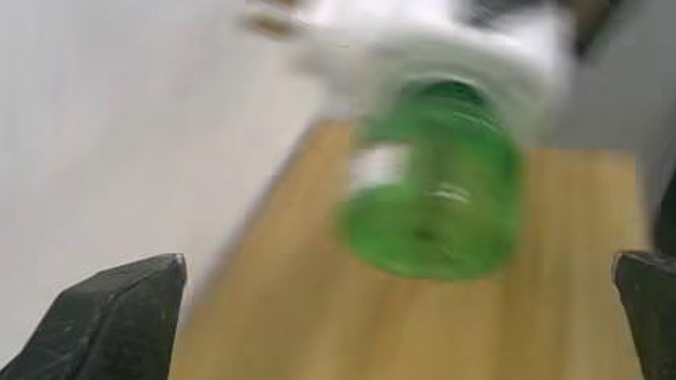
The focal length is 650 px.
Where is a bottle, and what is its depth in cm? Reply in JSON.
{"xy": [431, 210], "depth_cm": 14.6}
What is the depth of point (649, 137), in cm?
80.4
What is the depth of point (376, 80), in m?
0.162
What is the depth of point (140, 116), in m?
0.326
